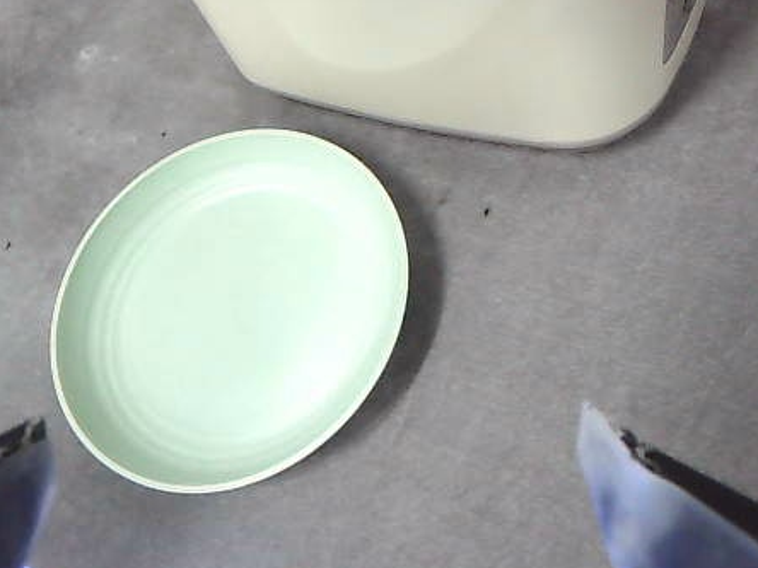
the plate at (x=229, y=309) lateral offset from the fingertips (millimetres): left: 50
the toaster above/below tool axis (wrist cam) (millimetres): up: 68
the plate ahead of fingertips along the gripper's pointing direction (millimetres): 266
the toaster lateral offset from the fingertips (millimetres): right: 49
